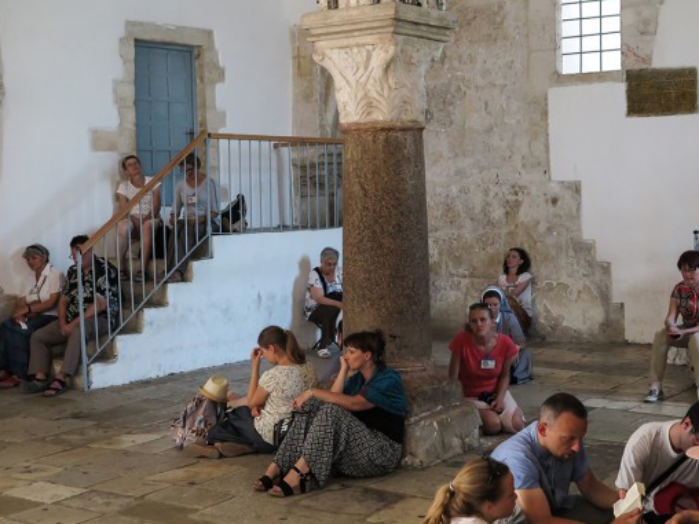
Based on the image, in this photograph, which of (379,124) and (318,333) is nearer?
(379,124)

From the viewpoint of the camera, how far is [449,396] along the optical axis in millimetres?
6172

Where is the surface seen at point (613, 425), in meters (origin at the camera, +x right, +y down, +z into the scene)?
(1.59, 0.99, 6.69)

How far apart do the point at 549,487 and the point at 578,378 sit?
454 cm

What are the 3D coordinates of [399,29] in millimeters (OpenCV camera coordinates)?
(267, -1235, 5878)

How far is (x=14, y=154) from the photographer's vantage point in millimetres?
8920

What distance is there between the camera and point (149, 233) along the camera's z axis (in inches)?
366

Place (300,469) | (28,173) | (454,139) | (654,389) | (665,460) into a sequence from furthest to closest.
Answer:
(454,139) → (28,173) → (654,389) → (300,469) → (665,460)

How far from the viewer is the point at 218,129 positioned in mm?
10722

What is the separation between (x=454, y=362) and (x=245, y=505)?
1.77 m

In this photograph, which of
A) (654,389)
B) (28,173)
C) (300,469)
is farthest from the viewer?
(28,173)

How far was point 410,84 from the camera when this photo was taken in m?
6.03

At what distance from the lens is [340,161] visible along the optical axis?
11.3 metres

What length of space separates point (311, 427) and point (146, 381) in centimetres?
339

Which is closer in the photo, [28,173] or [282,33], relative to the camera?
[28,173]

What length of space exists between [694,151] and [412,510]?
553 centimetres

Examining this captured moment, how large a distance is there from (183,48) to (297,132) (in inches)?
61.1

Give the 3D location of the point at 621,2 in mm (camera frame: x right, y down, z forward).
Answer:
(2405, -2301, 9762)

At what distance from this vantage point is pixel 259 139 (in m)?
9.76

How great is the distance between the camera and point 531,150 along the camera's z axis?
10.4 meters

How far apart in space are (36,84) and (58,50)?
384 mm

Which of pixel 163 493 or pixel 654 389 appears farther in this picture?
pixel 654 389

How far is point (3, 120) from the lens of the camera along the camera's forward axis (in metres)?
8.85
